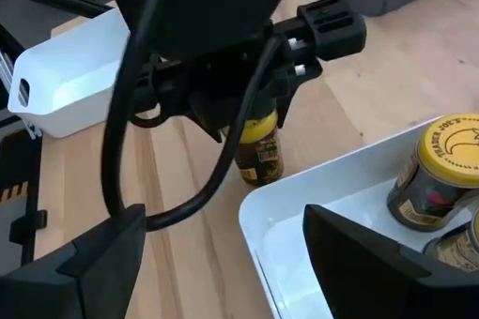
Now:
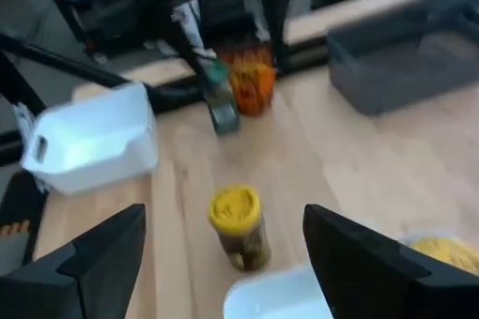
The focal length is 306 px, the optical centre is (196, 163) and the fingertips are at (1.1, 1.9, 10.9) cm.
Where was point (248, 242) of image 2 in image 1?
[262, 152]
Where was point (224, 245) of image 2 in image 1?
[237, 160]
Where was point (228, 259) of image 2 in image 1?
[241, 174]
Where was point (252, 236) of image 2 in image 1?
[265, 145]
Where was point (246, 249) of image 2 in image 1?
[260, 159]
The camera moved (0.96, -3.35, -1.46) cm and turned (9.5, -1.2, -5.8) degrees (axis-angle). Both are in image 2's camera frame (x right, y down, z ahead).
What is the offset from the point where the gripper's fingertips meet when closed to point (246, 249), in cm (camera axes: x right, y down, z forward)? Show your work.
Same point in image 1: (260, 159)
Lens distortion: small
Without the rotation = (260, 159) rotated by (-9.5, 1.2, 5.8) degrees = (265, 217)
Parallax in y = 217 - 249 = -32 px
Pixels from centre = 217 - 163 = 54 px
Depth = (focal length · move down - pixels from centre · move ahead) / parallax = (306 · (-3.35) - 54 · (-1.46)) / (-32) = (-1025.1 - (-78.84)) / (-32) = -946.26 / (-32) = 29.6 cm
Right of the camera = (x - centre x) · depth / focal length = (246 - 196) · 29.6 / 306 = 4.8 cm
Down from the camera = (y - centre y) · depth / focal length = (249 - 163) · 29.6 / 306 = 8.3 cm
From the fingertips = (right, down, depth) - fingertips = (4.8, 8.3, 29.6) - (1.1, 1.9, 10.9) = (3.7, 6.4, 18.7) cm
Would closing now pinch that exact spot? no
